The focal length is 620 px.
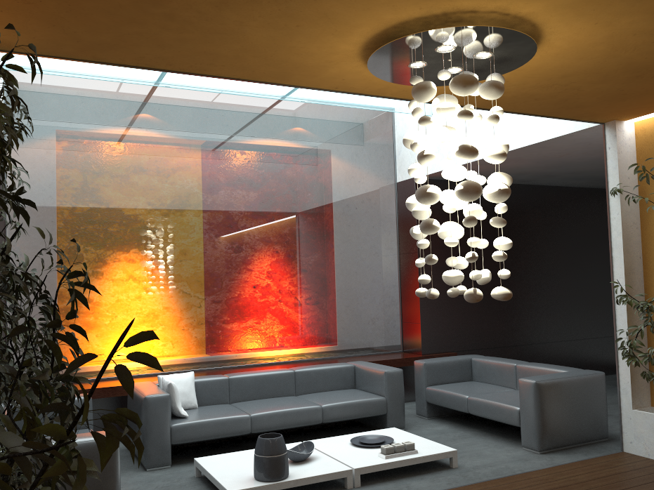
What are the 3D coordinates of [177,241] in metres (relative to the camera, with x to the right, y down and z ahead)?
(-1.80, -0.05, 7.50)

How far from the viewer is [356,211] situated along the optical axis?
339 inches

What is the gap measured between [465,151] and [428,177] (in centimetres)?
515

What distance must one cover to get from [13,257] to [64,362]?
5309 millimetres

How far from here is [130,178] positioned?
731 centimetres

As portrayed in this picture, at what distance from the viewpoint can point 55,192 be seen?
694cm

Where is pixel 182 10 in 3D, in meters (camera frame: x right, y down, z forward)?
(-0.73, -1.18, 3.15)

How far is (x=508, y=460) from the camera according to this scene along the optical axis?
5.44 meters

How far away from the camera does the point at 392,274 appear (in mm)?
8801

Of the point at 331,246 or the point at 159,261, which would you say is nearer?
the point at 159,261

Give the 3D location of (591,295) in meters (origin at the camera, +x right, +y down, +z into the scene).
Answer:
(4.17, 0.81, 9.83)

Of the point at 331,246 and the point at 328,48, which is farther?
the point at 331,246

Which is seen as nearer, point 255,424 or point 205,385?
point 255,424

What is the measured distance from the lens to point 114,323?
7113 millimetres

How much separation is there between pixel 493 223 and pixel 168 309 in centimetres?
486

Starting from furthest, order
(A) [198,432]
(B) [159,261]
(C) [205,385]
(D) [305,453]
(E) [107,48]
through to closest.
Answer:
(B) [159,261] → (C) [205,385] → (A) [198,432] → (D) [305,453] → (E) [107,48]

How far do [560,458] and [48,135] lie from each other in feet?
20.3

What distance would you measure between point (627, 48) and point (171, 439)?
4737 millimetres

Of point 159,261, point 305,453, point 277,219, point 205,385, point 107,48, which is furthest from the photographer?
point 277,219

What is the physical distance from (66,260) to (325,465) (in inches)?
151

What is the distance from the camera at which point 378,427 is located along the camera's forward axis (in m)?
6.75

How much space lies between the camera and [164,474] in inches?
211

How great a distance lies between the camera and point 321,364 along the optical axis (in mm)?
7184
